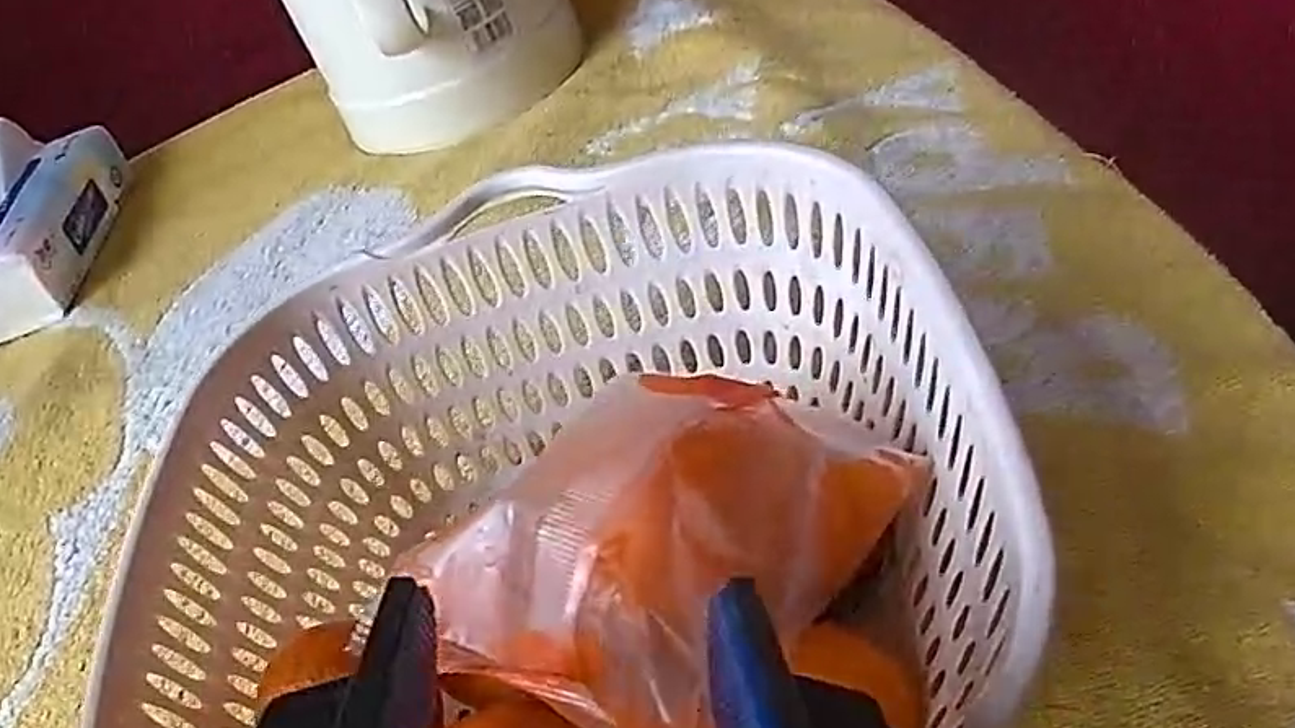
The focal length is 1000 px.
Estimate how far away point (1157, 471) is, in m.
0.201
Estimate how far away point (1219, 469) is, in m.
0.194
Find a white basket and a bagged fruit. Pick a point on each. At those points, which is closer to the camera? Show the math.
White basket: at (360, 419), depth ~ 25.4 cm
Bagged fruit: at (577, 588), depth ~ 15.0 cm
Comparison: 15.0 < 25.4
Answer: bagged fruit
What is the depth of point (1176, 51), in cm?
86.1
